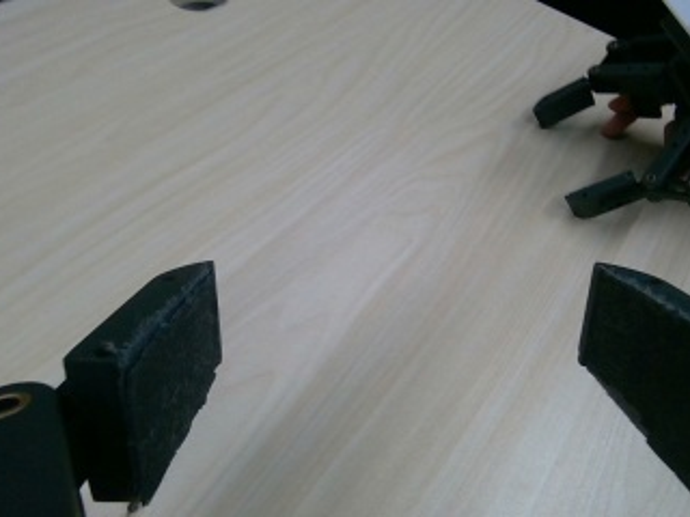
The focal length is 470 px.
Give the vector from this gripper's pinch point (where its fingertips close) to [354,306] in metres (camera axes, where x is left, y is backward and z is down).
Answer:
(0.008, -0.139, 0.019)

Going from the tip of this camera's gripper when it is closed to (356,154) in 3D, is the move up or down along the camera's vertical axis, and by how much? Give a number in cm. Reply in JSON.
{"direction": "up", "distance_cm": 7.9}

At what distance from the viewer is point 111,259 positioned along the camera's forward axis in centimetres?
25.4

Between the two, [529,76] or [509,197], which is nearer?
[509,197]

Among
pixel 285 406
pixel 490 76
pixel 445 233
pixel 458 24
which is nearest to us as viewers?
pixel 285 406

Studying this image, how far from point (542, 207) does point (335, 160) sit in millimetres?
142

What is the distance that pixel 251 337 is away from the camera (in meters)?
0.237

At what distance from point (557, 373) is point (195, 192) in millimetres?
230

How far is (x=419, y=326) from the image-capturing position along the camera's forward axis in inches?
9.83

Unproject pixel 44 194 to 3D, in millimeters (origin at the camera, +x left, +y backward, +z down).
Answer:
(172, -273, -36)

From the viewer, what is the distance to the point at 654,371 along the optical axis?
7.5 cm

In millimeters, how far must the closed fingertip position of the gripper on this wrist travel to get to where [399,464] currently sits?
131

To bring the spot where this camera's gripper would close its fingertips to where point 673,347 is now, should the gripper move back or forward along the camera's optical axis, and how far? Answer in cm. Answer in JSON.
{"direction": "back", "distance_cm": 4.2}

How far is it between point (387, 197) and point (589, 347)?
0.219m

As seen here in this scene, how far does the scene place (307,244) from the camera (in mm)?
272

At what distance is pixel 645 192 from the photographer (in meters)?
0.283

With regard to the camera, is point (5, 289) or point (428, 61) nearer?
point (5, 289)

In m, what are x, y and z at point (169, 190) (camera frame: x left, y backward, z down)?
(0.105, -0.284, -0.041)

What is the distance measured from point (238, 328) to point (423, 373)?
0.317ft

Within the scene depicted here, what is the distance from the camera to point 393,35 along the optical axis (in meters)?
0.404

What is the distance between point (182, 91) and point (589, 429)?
0.330 metres

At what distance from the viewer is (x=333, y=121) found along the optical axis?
0.334m

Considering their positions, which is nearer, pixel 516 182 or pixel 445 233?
pixel 445 233

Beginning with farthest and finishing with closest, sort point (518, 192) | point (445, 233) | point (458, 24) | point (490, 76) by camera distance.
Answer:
point (458, 24), point (490, 76), point (518, 192), point (445, 233)

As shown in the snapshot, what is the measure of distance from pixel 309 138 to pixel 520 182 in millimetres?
149

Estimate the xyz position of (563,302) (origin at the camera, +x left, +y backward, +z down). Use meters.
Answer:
(-0.128, -0.268, 0.026)

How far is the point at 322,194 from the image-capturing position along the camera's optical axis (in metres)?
0.294
